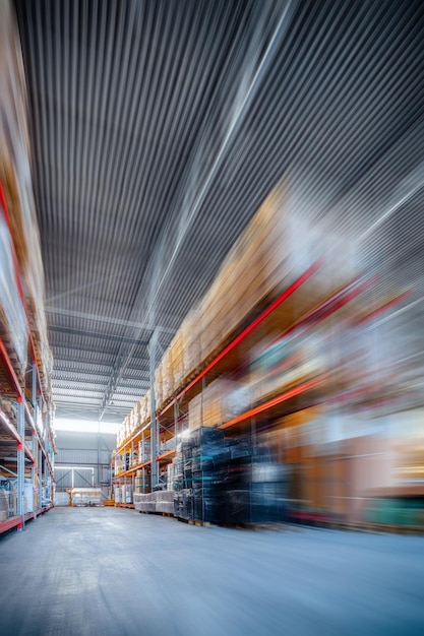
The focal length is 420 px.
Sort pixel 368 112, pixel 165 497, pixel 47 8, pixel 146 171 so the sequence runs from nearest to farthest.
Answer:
pixel 47 8, pixel 368 112, pixel 146 171, pixel 165 497

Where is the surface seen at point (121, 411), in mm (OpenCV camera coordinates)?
(-4783, 4971, 22281)

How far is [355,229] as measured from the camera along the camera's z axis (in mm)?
7488

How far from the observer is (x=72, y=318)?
11.6m

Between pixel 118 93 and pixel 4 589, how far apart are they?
492cm

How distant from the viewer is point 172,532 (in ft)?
15.0

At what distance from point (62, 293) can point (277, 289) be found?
727cm

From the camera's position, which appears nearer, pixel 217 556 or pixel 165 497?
pixel 217 556

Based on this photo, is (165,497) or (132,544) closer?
(132,544)

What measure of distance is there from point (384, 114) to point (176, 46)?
2.69 meters

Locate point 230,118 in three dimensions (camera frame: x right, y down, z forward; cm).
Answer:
(23, -248, 524)

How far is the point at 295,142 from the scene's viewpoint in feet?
18.7

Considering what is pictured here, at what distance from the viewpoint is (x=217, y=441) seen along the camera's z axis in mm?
5547

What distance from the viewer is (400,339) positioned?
4617mm

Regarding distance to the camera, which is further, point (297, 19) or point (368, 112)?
point (368, 112)

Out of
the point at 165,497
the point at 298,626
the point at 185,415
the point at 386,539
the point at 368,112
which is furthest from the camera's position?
the point at 185,415

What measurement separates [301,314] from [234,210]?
10.5ft

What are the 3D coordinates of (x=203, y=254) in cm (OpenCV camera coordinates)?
(-16, -127, 843)

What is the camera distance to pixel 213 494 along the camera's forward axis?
5207 mm

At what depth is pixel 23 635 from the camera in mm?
1427

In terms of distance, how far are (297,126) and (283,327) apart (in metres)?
2.68

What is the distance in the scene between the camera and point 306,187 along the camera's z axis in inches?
256

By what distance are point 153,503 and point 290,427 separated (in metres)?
5.16
